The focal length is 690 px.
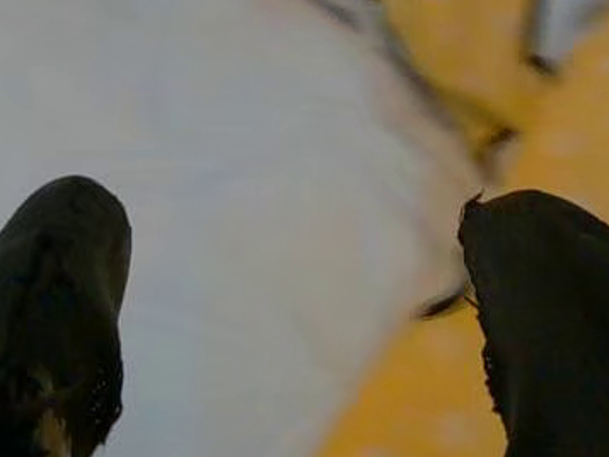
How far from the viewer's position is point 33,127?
0.296 meters

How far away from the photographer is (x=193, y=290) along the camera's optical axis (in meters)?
0.258

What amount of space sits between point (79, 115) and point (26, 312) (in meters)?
0.255

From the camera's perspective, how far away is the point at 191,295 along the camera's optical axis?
0.845 ft

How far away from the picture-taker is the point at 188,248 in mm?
269

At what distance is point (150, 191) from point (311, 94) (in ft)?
0.311

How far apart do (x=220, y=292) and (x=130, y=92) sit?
116mm

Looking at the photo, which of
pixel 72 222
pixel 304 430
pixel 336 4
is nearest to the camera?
pixel 72 222

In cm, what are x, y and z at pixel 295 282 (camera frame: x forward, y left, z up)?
(26.5, 0.4, -2.0)

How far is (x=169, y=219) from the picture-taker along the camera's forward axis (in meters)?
0.276

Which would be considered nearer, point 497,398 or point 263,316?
point 497,398

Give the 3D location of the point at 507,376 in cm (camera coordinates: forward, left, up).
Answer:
(9.4, -2.6, -1.9)

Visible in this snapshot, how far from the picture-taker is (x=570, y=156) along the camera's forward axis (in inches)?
10.23

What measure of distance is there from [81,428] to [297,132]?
0.812 feet

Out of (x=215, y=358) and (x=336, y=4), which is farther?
(x=336, y=4)

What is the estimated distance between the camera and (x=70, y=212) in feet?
0.288

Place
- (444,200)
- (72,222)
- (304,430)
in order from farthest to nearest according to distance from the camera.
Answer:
(444,200) → (304,430) → (72,222)

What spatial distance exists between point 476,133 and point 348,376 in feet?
0.413

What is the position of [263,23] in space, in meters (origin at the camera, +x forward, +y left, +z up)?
(0.361, 0.022, 0.110)

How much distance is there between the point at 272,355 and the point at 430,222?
0.085 meters

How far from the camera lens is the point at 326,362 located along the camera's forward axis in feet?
0.813

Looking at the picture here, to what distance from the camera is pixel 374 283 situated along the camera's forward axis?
26.5cm

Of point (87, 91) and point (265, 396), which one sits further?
point (87, 91)
